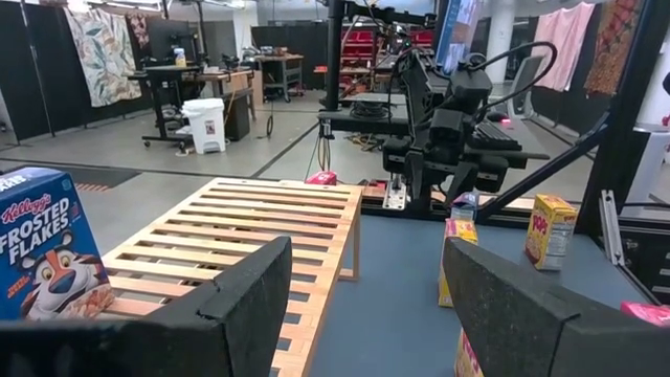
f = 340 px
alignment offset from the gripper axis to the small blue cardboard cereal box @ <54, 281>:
217 mm left, then 89 mm down
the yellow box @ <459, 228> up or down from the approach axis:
down
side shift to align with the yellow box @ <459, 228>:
171 mm right
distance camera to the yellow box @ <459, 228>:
510 mm
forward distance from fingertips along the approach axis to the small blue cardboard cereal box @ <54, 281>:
110 mm
